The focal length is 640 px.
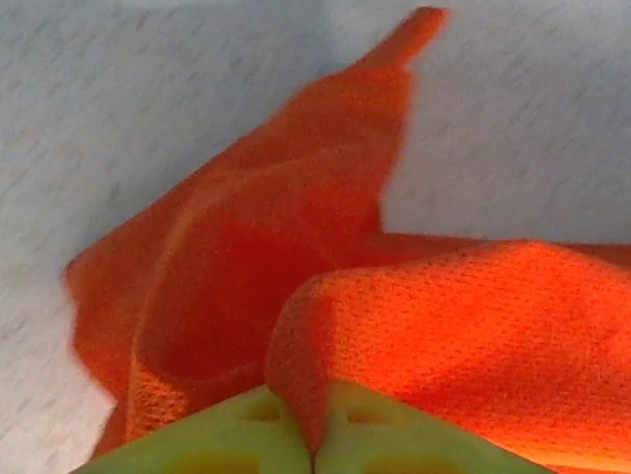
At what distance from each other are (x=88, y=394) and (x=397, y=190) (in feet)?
0.572

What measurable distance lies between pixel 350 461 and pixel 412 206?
0.262 m

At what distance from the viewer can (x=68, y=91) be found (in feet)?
0.960

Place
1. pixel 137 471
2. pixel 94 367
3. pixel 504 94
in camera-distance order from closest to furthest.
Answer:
pixel 137 471
pixel 94 367
pixel 504 94

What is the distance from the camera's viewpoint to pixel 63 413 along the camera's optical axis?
288 millimetres

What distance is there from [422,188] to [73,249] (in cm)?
17.2

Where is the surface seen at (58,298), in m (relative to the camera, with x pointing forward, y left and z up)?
(0.289, 0.116, -0.028)

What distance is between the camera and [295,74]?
31.6 cm

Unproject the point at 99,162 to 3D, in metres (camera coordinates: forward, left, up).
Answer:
(0.295, 0.101, 0.035)

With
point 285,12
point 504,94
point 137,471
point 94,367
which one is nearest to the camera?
point 137,471

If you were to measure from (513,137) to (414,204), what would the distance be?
68mm

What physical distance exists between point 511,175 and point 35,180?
9.34 inches

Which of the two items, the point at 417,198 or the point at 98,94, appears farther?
the point at 417,198

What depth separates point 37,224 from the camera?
28.8 centimetres

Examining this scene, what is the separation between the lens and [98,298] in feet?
0.916

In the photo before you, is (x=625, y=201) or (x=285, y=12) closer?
(x=285, y=12)

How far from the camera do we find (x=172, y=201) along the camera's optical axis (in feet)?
0.950

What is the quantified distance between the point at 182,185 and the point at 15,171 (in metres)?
0.075

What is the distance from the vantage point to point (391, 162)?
12.35 inches

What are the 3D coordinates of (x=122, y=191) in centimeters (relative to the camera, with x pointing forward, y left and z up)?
(29.6, 9.0, 2.1)

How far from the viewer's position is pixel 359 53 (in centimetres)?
32.4

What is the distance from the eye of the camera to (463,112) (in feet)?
1.099

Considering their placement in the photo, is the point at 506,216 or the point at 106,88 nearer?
the point at 106,88
